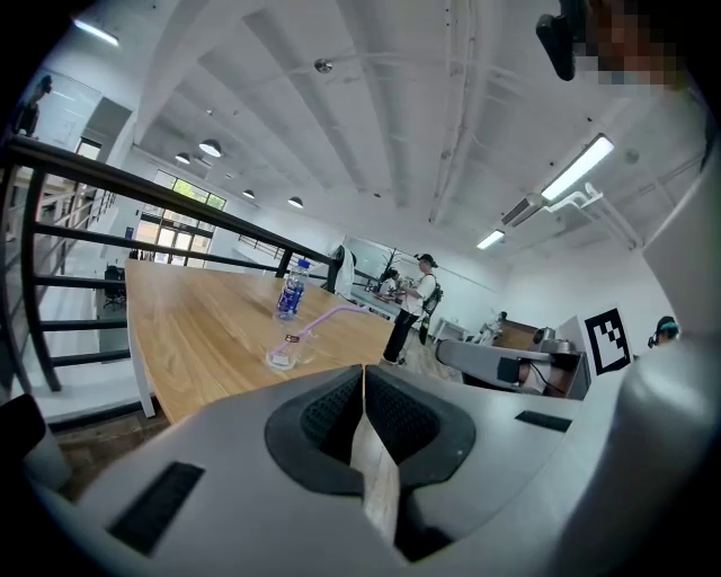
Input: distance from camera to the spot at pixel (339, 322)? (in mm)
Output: approximately 756 millimeters
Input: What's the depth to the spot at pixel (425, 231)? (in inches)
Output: approximately 203.9 inches
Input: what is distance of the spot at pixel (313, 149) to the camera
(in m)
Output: approximately 3.788 meters
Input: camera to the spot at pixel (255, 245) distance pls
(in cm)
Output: approximately 595.5 centimeters
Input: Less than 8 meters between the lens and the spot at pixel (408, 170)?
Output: yes
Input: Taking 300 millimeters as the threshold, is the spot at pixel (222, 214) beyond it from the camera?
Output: yes
